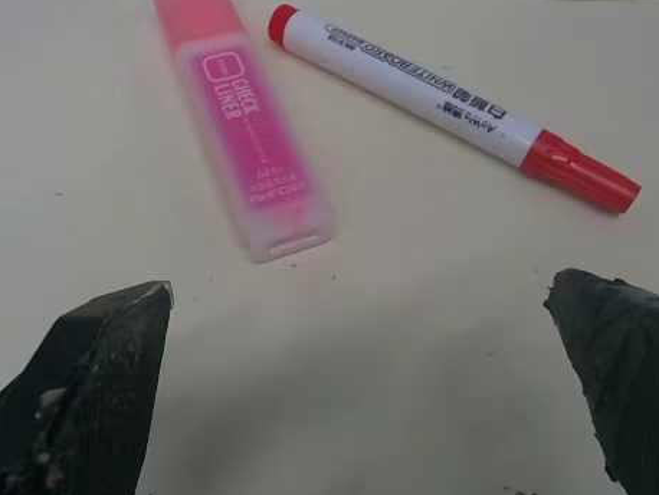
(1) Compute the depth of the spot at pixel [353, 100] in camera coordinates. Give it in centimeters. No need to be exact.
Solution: I'd say 19 centimeters.
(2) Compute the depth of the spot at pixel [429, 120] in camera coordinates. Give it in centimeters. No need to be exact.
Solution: I'd say 18 centimeters.
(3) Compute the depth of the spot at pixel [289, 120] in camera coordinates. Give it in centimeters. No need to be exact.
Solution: I'd say 18 centimeters.
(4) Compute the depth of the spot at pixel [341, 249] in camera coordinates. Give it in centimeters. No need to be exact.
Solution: I'd say 16 centimeters.
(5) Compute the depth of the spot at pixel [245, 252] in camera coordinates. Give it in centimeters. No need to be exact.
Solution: I'd say 16 centimeters.
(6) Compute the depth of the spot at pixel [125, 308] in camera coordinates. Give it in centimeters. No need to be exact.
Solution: I'd say 8 centimeters.
